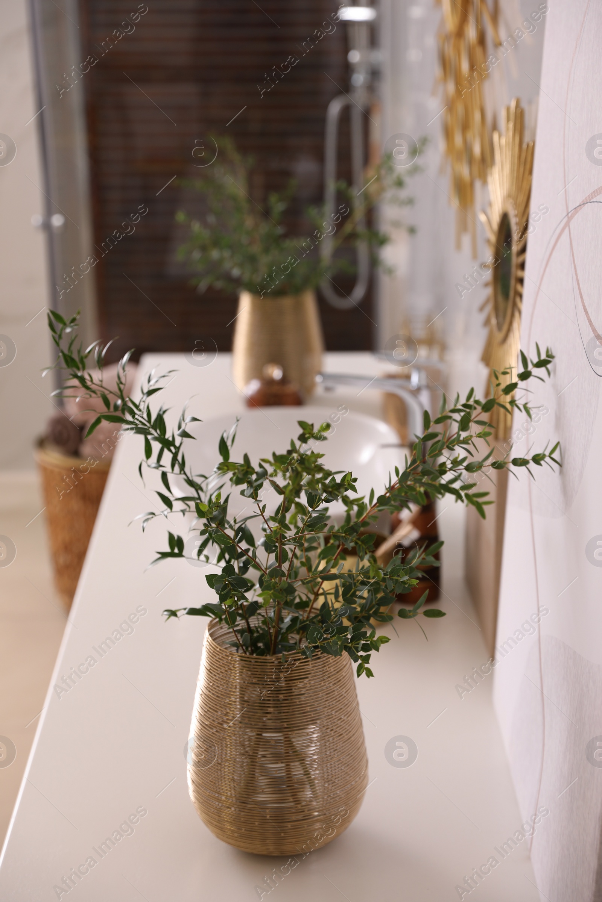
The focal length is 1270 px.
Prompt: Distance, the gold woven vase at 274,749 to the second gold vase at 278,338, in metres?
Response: ~1.06 meters

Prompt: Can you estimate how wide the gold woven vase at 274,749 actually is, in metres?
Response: ~0.16 meters

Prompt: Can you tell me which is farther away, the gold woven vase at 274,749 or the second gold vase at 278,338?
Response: the second gold vase

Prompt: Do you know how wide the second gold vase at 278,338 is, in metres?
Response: ~0.15 meters

